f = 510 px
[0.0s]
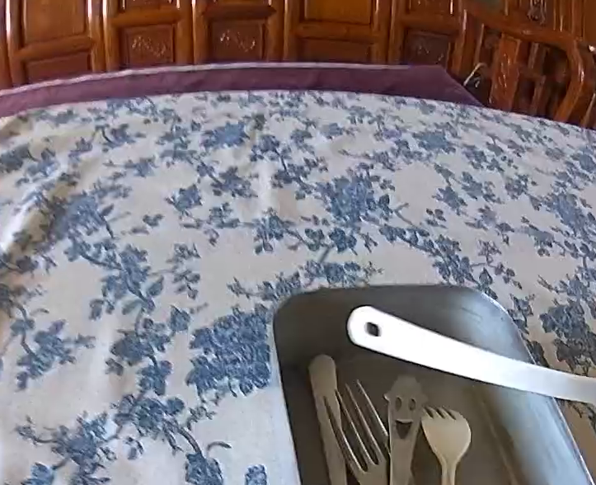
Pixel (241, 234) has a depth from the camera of 38 cm.
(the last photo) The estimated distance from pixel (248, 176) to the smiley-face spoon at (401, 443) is 30 cm.
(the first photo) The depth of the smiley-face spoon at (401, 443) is 22 cm.
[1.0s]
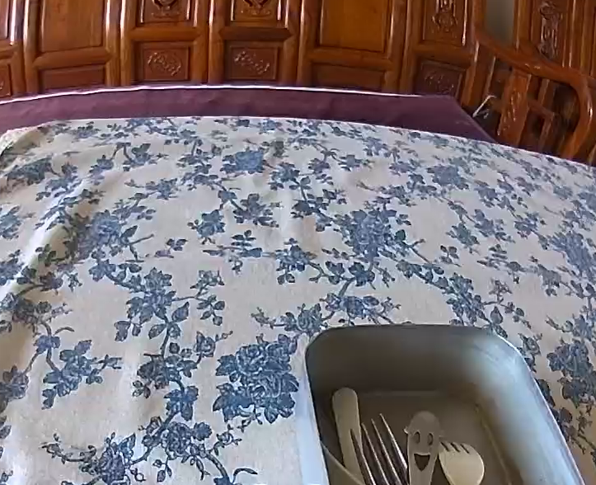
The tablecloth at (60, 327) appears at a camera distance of 31 cm.
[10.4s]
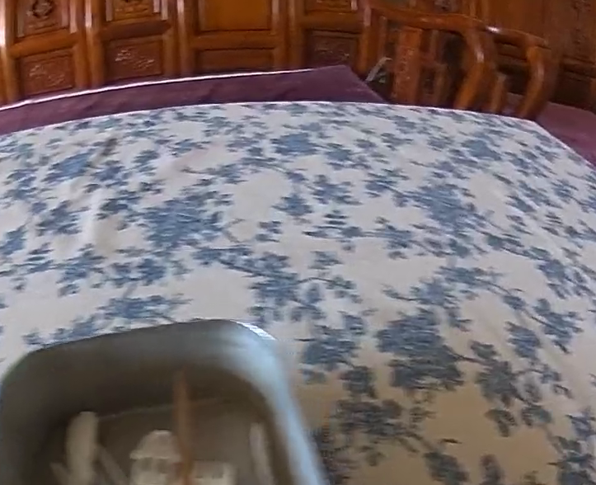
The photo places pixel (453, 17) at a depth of 84 cm.
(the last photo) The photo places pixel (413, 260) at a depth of 37 cm.
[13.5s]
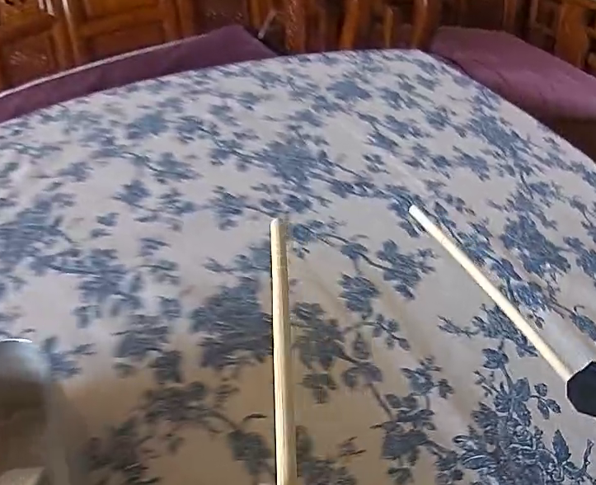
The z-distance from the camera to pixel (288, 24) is 105 cm.
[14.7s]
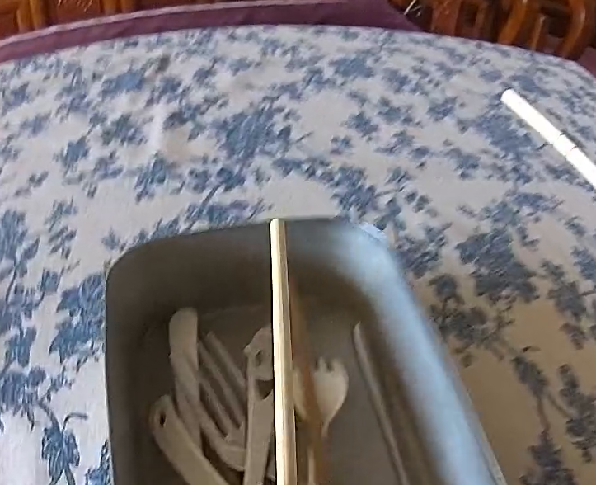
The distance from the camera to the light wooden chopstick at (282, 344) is 15 cm.
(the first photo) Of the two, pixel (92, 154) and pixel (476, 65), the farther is pixel (476, 65).
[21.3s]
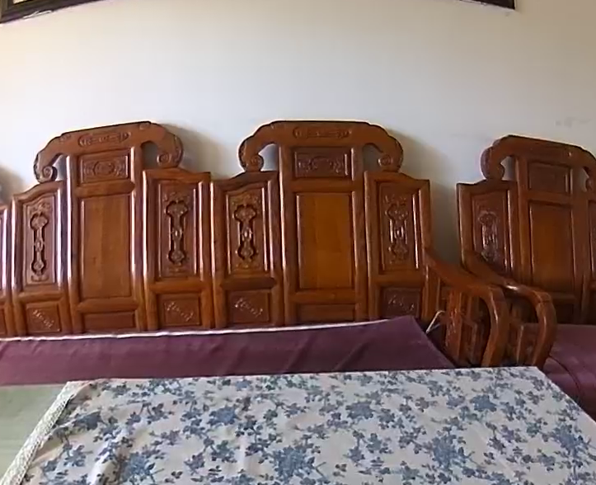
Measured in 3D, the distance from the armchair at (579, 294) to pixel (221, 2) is 161 cm.
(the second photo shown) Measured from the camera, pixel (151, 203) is 46 cm away.
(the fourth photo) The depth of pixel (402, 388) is 26 cm.
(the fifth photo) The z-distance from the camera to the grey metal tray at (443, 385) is 18 cm.
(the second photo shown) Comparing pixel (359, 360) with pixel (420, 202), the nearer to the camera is pixel (359, 360).
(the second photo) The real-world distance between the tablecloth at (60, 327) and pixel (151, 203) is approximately 17 cm.
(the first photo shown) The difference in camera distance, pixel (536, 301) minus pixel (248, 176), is -12 cm.
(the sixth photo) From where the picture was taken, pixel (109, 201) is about 161 cm away.
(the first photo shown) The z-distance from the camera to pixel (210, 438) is 23 cm.
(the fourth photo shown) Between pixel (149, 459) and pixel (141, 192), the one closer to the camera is pixel (149, 459).
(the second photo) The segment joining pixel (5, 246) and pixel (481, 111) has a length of 112 cm.
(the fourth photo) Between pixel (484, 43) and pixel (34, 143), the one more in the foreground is pixel (34, 143).
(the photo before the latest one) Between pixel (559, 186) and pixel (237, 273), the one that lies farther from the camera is pixel (559, 186).
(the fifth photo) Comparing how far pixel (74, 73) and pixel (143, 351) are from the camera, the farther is pixel (74, 73).
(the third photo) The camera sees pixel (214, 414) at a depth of 24 cm.
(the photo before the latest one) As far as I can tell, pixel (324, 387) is 20 cm from the camera.
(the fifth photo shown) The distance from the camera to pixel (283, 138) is 40 cm.
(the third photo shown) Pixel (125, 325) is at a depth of 29 cm.
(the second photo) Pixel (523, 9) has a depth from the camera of 126 cm.
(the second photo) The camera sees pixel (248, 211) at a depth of 46 cm.
